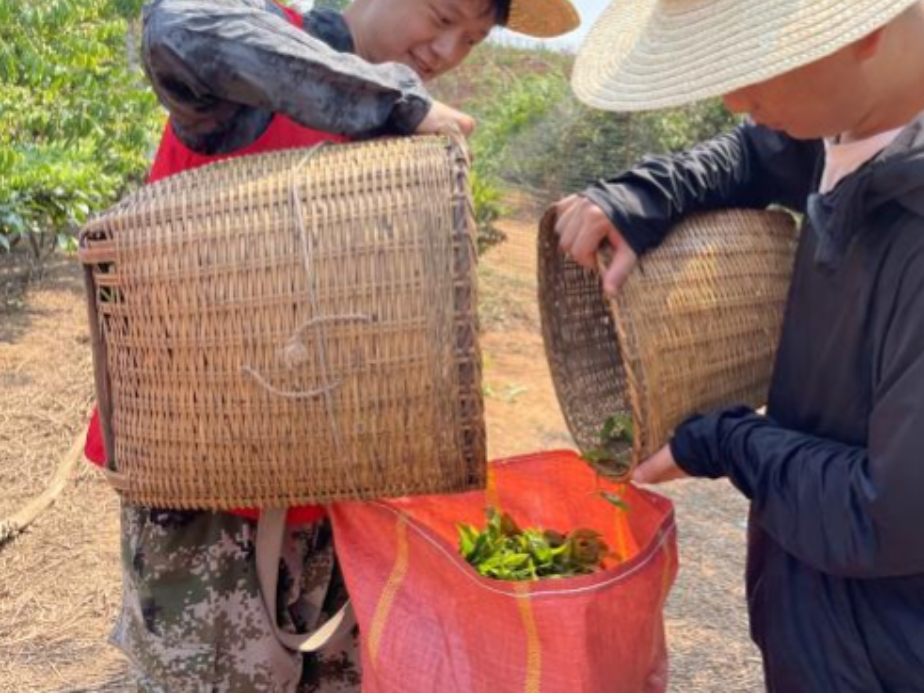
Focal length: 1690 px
### The dark patterned sleeve seen at (264, 72) — depth? [cm] Roughly is fine. Spell it out.
one hundred fifty-two centimetres

### If I'm looking through this camera, how far away is the woven bamboo basket seen at (290, 330)? [cm] Roughly is fine. Spell it out.
one hundred fifty centimetres

### Could you estimate how much farther the surface at (302, 558) is from the camera than the surface at (366, 155)? [cm] Roughly is fine. Spell it out.
twenty-nine centimetres

### From this vantage point, how far off is the surface at (428, 161)? [cm] Roughly is fine. Spell it out.
one hundred fifty-two centimetres

### From where this photo was taken, how far away is the surface at (885, 106)? [cm] Roughly is fine. Spell it out.
one hundred forty-two centimetres

### The woven bamboo basket seen at (290, 330) to the dark patterned sleeve seen at (264, 72), how far? [cm] Roughly is fine. Spell it out.
twenty-three centimetres

### Now find how far the surface at (428, 161) is from the surface at (366, 155). [cm] Roughly is fine. Spell it out.
six centimetres

